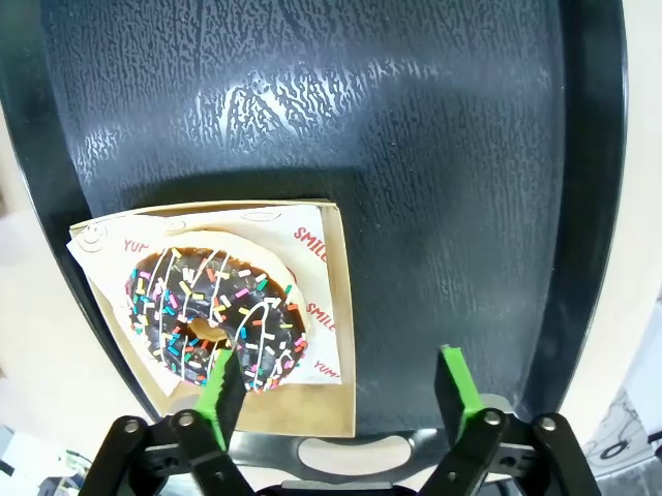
(1) I want to know how far the purple sprinkled donut at (218, 315) is from the camera.
a. 0.150 m
b. 0.363 m
c. 0.233 m
d. 0.565 m
Solution: a. 0.150 m
(2) what depth is the spot at pixel (324, 269) at
a. 0.152 m
b. 0.077 m
Solution: a. 0.152 m
(3) Estimate the distance from the camera to the black tray at (414, 124).
a. 0.038 m
b. 0.019 m
c. 0.074 m
d. 0.147 m
Solution: d. 0.147 m
(4) Give me the depth of the paper-lined cardboard box at (316, 383).
a. 0.090 m
b. 0.041 m
c. 0.194 m
Solution: c. 0.194 m
